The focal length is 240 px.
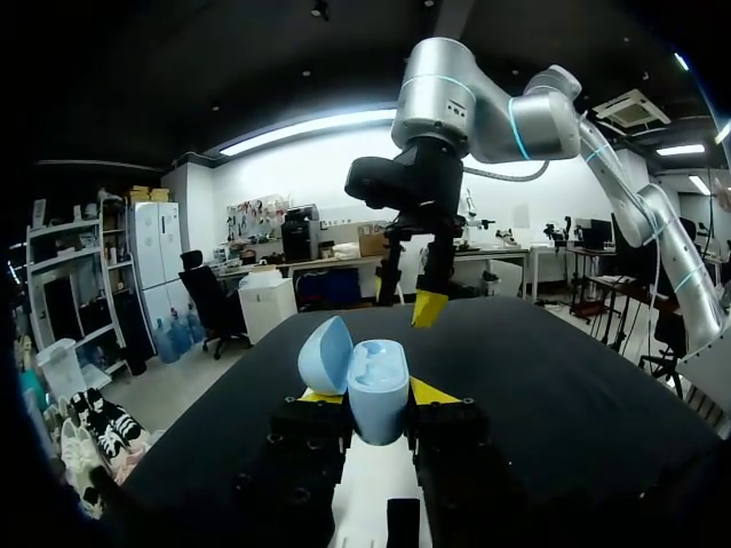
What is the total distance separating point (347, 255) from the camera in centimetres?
257.5

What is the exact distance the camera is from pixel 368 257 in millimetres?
2447

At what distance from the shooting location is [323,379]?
3.42 inches

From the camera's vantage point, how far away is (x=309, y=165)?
3049 millimetres

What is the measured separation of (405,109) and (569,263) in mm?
3829

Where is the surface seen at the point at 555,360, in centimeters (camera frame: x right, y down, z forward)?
(29.7, 13.4, 27.4)

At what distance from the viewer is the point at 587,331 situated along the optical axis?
5.104 feet

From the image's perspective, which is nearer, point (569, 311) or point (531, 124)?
point (531, 124)

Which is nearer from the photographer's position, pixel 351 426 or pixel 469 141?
pixel 351 426

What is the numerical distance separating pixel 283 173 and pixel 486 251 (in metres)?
2.82

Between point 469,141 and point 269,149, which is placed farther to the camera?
point 269,149

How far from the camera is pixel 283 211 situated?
3137mm

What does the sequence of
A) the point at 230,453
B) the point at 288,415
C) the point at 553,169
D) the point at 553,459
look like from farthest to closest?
1. the point at 553,169
2. the point at 230,453
3. the point at 553,459
4. the point at 288,415

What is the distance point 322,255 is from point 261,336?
1.18m

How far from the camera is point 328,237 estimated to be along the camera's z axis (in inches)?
118.88

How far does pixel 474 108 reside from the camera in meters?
0.22

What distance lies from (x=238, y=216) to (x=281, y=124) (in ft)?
4.96

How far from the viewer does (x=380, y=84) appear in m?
2.27

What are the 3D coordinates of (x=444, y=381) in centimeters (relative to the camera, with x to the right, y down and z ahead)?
(10.8, 14.8, 29.6)

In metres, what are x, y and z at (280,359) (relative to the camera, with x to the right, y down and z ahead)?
(-0.161, 0.158, 0.414)

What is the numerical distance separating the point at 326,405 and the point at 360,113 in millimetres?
3011

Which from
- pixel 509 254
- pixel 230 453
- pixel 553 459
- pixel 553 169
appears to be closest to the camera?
pixel 553 459

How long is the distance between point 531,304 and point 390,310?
39.0 centimetres
